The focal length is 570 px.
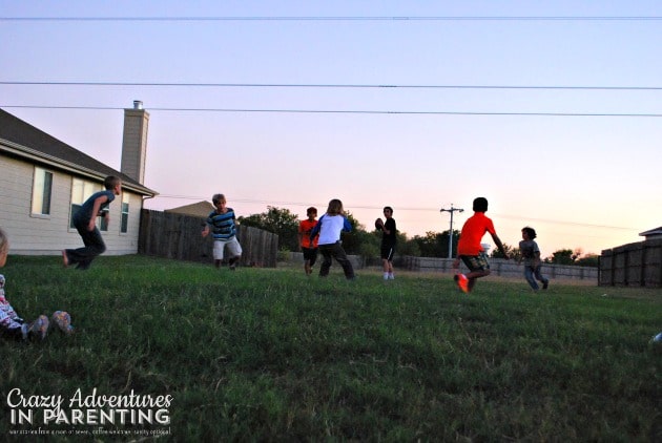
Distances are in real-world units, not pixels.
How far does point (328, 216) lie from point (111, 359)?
23.4 ft

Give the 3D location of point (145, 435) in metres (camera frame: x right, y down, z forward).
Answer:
(-0.94, 1.09, 2.92)

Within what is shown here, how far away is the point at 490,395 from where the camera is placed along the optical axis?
3600 millimetres

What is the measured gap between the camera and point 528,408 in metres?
3.34

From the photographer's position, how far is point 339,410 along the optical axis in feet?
10.6

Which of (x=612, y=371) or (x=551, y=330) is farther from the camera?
(x=551, y=330)

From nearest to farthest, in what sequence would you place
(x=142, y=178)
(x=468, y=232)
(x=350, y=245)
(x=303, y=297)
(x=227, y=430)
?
(x=227, y=430)
(x=303, y=297)
(x=468, y=232)
(x=142, y=178)
(x=350, y=245)

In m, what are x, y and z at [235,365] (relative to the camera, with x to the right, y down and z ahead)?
(-0.66, 1.00, 3.99)

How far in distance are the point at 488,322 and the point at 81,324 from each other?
3576 millimetres

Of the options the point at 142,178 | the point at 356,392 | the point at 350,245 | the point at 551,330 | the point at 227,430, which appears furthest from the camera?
the point at 350,245

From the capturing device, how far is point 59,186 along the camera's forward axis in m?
19.1

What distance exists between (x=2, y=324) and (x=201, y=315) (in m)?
1.53

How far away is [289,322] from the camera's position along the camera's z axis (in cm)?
492

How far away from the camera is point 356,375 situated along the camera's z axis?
3.88 m

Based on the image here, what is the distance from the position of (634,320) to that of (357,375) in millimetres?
3655

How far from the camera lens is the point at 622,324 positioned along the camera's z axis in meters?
5.64

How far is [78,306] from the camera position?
512 cm

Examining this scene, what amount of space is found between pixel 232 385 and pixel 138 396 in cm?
55

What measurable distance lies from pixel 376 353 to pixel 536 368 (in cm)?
113

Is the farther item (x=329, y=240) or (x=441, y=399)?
(x=329, y=240)

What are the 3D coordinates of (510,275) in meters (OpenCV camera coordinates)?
(13.49, 4.07, 43.25)

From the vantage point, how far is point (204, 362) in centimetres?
401

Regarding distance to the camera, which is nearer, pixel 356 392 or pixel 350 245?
pixel 356 392
